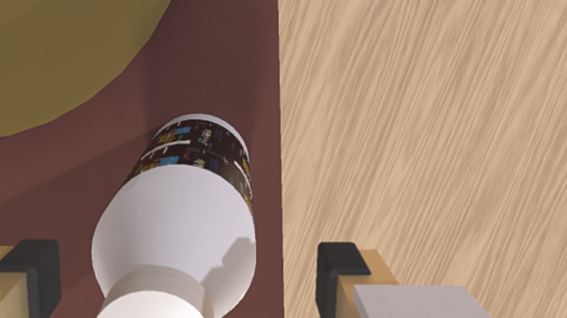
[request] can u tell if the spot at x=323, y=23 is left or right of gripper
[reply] right
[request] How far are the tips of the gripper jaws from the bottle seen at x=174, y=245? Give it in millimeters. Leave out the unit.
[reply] 13
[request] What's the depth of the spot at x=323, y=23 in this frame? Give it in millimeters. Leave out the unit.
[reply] 275
